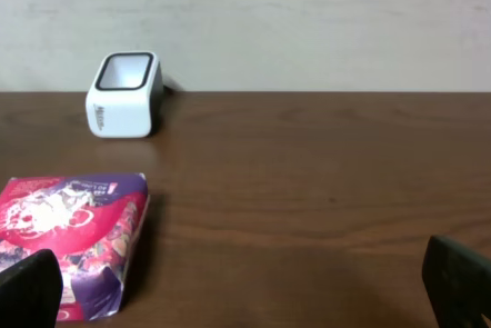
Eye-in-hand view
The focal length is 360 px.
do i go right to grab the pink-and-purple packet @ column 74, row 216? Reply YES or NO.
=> NO
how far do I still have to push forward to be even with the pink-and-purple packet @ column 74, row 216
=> 6in
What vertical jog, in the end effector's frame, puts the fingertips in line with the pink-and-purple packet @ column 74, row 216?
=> down: 4in
